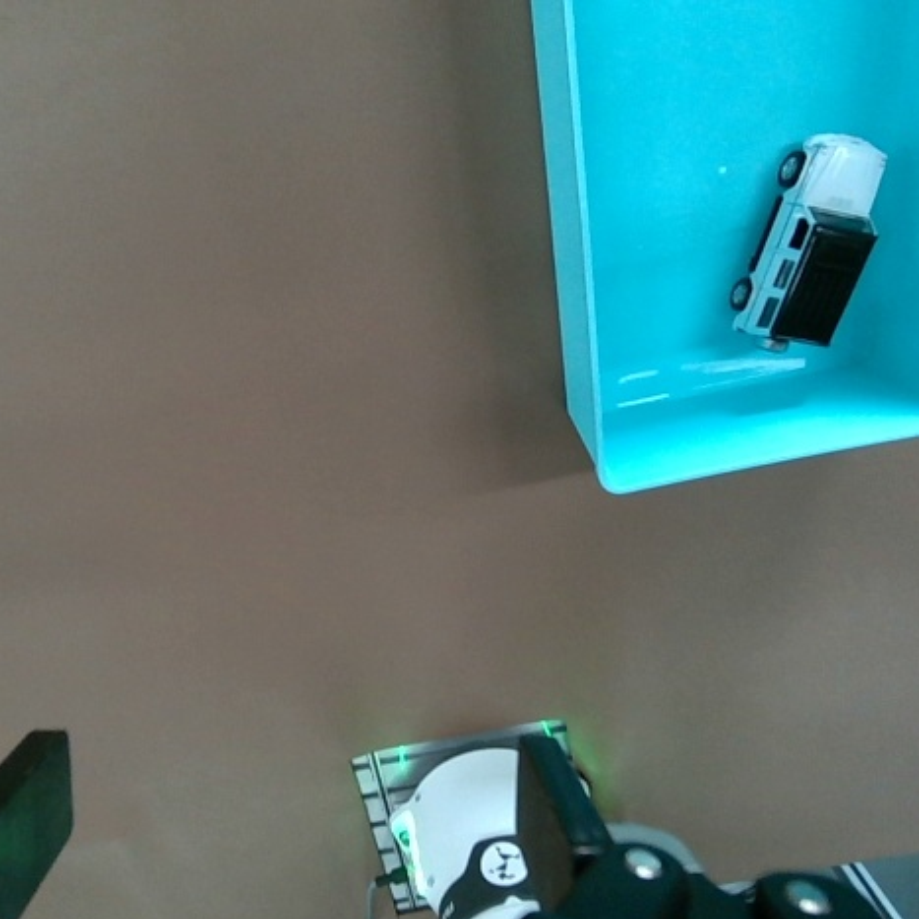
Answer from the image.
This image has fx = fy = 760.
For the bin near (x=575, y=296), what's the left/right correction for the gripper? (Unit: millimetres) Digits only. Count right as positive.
147
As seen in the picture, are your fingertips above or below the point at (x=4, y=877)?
above
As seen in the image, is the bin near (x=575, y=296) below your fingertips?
no
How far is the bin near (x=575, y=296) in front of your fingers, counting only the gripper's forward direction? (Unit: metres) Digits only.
0.304
